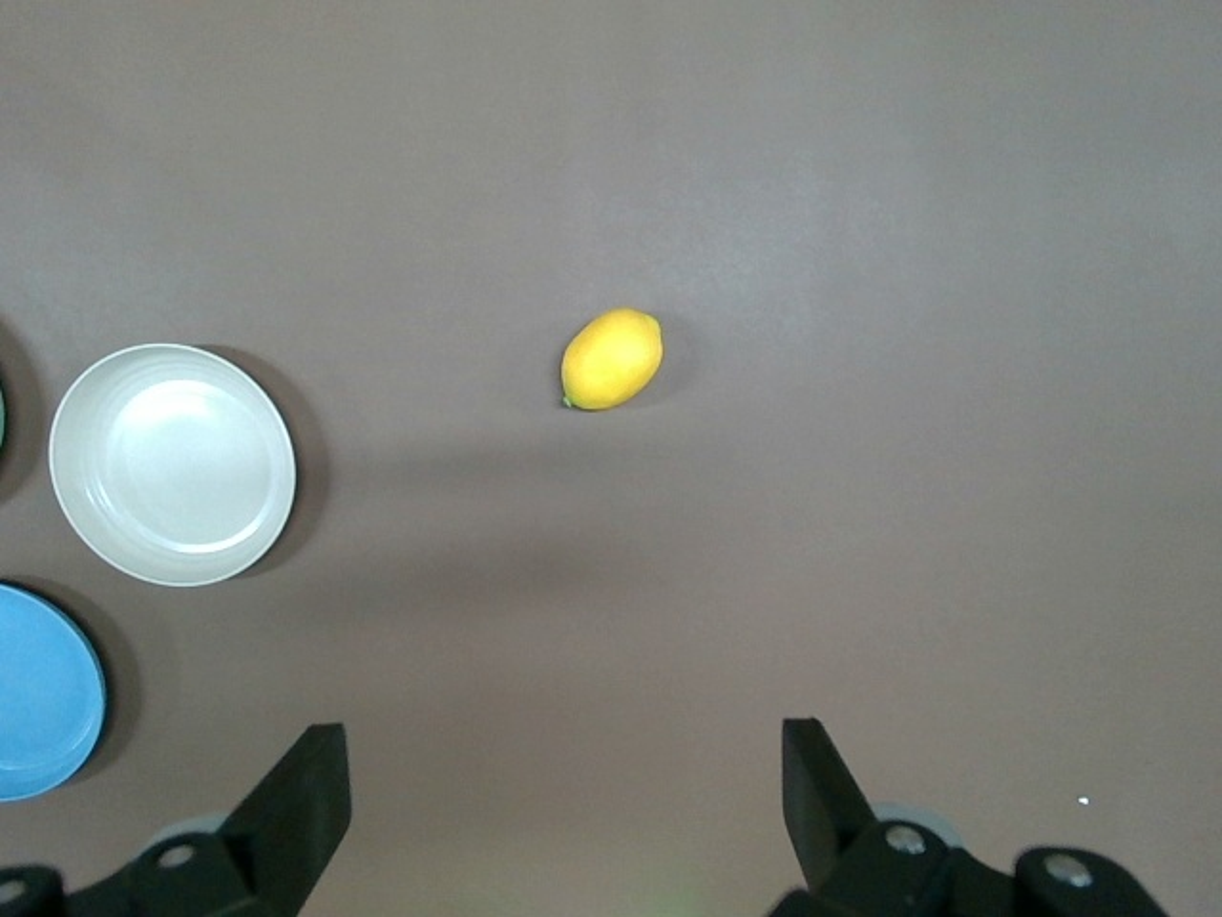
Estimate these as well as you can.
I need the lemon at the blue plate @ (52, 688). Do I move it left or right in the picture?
left
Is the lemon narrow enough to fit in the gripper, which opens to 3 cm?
no
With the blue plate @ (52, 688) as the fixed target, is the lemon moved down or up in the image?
down
